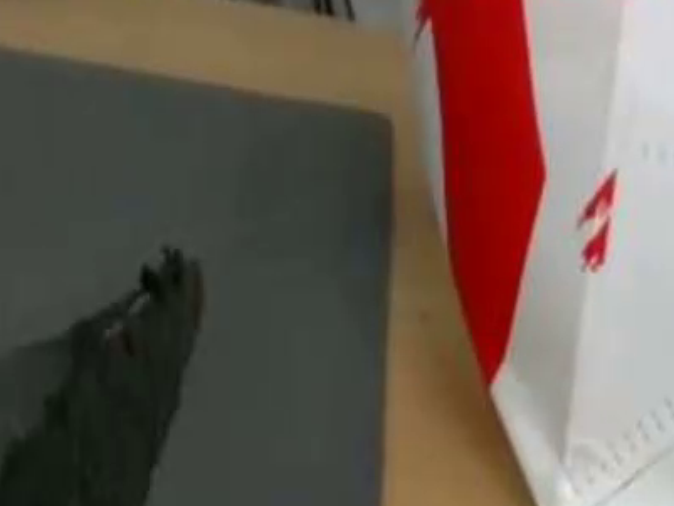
i need the depth for the surface at column 347, row 382

31.4 centimeters

Need depth of the surface at column 94, row 279 from the camera.

35.9 centimeters

Say how much deeper the surface at column 126, row 162 sits than the surface at column 622, row 311.

22.5 centimeters

Please estimate how far the surface at column 622, row 311 lies from the surface at column 126, row 162.

30.1 centimeters

